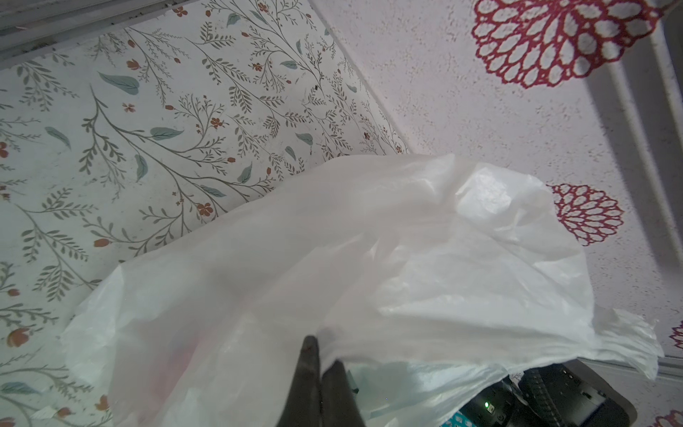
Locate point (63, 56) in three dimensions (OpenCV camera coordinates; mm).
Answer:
(-251, -142, 230)

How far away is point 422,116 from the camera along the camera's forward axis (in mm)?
507

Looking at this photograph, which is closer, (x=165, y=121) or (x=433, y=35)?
(x=165, y=121)

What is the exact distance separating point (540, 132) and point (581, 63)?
0.342 ft

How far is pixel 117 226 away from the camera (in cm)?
22.8

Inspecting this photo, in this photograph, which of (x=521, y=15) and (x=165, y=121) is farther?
(x=521, y=15)

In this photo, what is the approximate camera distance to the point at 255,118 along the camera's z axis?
0.332 meters

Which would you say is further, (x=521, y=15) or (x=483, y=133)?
(x=483, y=133)

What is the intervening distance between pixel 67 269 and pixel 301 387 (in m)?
0.254

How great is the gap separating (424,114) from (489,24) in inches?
6.40

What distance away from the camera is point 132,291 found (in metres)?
0.193

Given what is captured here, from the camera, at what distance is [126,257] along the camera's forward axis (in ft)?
0.745

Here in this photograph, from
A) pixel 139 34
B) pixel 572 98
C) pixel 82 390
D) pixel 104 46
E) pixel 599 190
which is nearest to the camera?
pixel 82 390

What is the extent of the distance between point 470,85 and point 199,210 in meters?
0.486

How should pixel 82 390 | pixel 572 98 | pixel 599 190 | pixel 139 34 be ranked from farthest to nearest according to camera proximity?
1. pixel 599 190
2. pixel 572 98
3. pixel 139 34
4. pixel 82 390

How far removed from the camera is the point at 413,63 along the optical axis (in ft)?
1.483

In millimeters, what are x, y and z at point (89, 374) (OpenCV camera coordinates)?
(-186, 122, 190)

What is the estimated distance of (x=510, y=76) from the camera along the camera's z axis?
0.393 m

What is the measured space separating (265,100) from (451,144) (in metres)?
0.400

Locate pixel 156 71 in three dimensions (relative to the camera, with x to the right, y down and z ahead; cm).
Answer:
(-18.9, -15.1, 27.3)

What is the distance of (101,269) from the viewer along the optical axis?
0.708 feet

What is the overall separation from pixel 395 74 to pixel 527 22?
20.3 cm

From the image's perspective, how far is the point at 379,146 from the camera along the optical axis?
47.3 centimetres
